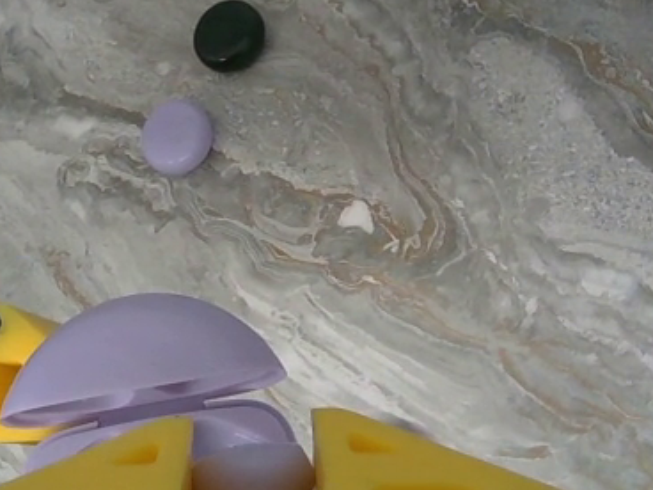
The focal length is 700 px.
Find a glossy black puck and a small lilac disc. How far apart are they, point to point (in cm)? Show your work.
Glossy black puck: at (229, 38), depth ≈ 44.8 cm
Small lilac disc: at (178, 130), depth ≈ 44.8 cm
Offset in the image plane ≈ 6.8 cm
Depth offset = 44.8 − 44.8 = 0.0 cm
Total distance = √(offset in the image plane² + depth offset²) = √(6.8² + 0.0²) = 6.8 cm
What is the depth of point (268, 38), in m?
0.458
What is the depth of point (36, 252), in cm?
49.4
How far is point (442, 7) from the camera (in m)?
0.413
